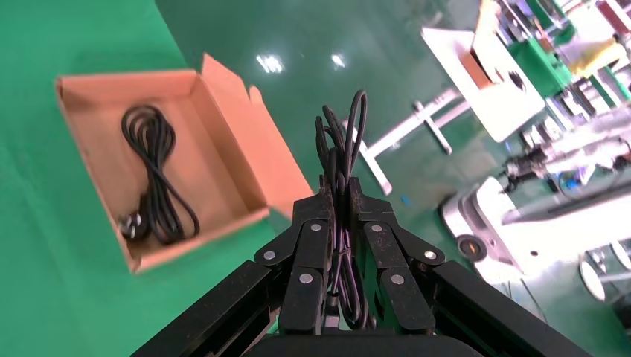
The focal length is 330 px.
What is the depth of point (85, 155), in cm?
39.1
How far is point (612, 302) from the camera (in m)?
2.126
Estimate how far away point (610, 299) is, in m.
2.113
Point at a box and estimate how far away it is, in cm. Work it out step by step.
Pixel: (233, 172)
Edges: (152, 72), (222, 235)
Size in pixels = √((222 − 152)² + (235 − 72)²) = 177 px
Physical size ≈ 24.6 cm
Distance = focal length × physical size / size in pixels = 330 × 24.6 / 177 = 45.9 cm
